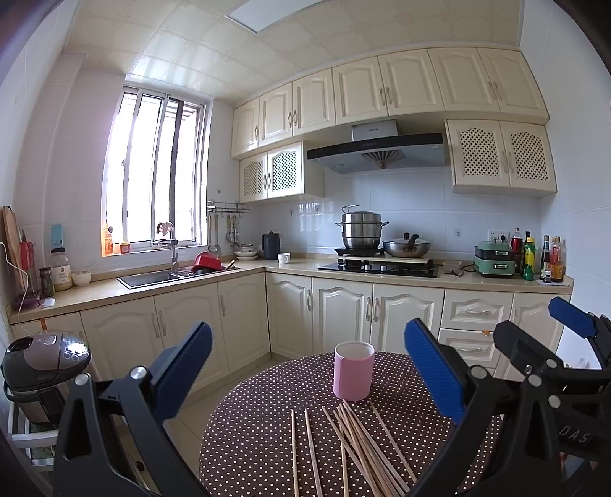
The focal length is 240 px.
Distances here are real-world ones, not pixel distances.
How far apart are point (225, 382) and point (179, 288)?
68.4cm

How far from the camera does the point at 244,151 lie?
1.872m

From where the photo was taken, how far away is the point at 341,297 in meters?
1.336

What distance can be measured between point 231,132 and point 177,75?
2.618 ft

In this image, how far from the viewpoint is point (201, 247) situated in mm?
1706

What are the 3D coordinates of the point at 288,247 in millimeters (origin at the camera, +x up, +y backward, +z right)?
(54, -2155, -167)

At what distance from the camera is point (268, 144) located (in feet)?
5.681

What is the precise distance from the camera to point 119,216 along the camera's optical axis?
1210 mm

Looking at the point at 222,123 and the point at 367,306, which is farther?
the point at 222,123

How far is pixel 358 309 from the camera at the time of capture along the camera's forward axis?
1291 mm

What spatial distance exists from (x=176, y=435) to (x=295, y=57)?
2.513 m

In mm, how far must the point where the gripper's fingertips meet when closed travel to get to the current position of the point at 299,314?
1407

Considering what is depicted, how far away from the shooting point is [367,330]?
1.272 m

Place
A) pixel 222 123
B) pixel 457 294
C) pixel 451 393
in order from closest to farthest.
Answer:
pixel 451 393 < pixel 457 294 < pixel 222 123

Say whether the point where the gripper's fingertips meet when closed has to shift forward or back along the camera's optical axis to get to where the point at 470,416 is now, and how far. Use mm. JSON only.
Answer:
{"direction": "back", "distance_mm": 87}

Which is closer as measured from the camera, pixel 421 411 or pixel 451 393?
pixel 451 393

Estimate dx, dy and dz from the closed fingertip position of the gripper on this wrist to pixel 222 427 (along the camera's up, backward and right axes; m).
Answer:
(-0.276, -0.183, -0.149)

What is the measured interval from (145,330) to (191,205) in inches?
46.39

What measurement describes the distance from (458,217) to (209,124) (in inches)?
84.11

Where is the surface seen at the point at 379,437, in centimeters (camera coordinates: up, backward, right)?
(-31.6, -29.6, 12.5)

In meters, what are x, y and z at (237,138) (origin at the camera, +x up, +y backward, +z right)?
(1.058, -1.909, -0.634)

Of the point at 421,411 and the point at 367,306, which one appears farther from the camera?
the point at 367,306

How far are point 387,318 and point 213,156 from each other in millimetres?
1817

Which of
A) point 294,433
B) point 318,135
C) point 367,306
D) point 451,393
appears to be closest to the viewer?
point 451,393

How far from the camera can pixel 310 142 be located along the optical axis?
1684 millimetres

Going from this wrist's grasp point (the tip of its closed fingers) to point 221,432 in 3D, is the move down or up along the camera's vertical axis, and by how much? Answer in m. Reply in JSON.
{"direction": "down", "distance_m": 0.277}

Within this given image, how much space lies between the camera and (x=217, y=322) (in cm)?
124.6
